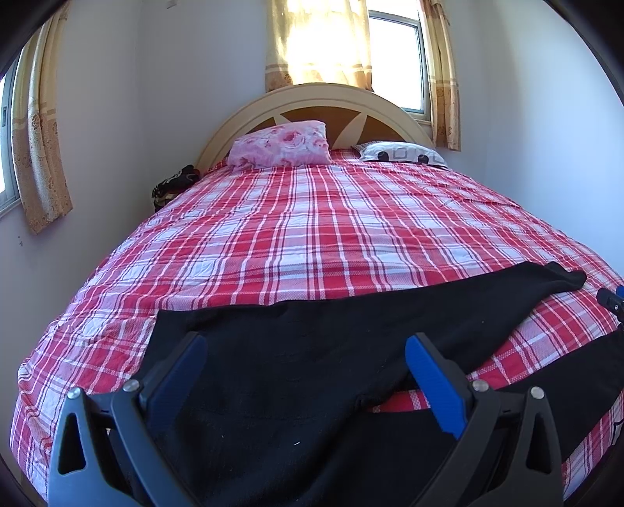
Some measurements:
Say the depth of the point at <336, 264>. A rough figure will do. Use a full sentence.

From the lens, the point at <336, 264> is about 38 cm away.

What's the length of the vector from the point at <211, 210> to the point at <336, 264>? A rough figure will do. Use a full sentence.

From the point at <211, 210> to the point at <336, 264> it is 48 cm.

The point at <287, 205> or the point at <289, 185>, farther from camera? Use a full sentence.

Between the point at <289, 185> and the point at <287, 205>, the one that lies farther from the camera is the point at <289, 185>.

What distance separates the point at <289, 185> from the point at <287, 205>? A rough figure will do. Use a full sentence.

The straight-line distance between the point at <289, 185> and the point at <287, 205> is 22 cm.

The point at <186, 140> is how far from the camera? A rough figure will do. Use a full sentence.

The camera is separated from the point at <186, 140> by 150 cm.

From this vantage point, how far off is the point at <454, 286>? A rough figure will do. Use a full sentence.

The image puts the point at <454, 286> at a depth of 32 cm.

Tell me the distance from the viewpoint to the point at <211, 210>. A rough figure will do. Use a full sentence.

The camera is separated from the point at <211, 210> by 68 cm.

